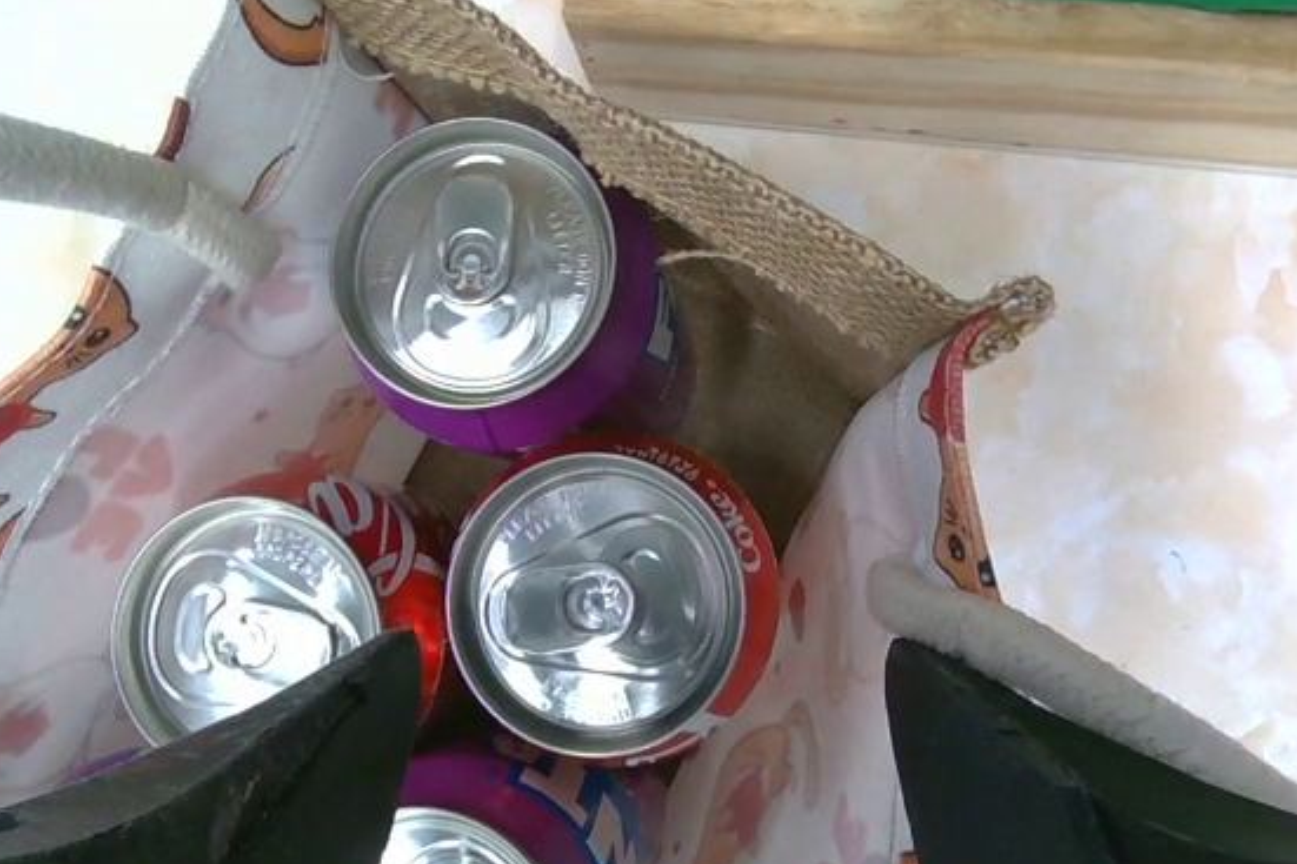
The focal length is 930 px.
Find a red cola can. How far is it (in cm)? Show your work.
Pixel: (613, 577)
Edge pixels: (448, 599), (777, 599)
Size in the image = 777 - 448 = 329 px
Real size ~ 6.0 cm
Depth = focal length * real size / size in the image = 930 * 6.0 / 329 = 17.0 cm
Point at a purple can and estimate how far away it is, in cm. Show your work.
Pixel: (502, 297)
Edge pixels: (338, 307), (655, 262)
Size in the image = sqrt((655 - 338)**2 + (307 - 262)**2) = 320 px
Real size ~ 5.9 cm
Depth = focal length * real size / size in the image = 930 * 5.9 / 320 = 17.1 cm
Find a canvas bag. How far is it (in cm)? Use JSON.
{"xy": [194, 380], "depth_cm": 17.5}
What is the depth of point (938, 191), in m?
0.271
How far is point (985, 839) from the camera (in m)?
0.103
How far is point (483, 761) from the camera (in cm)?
17.8
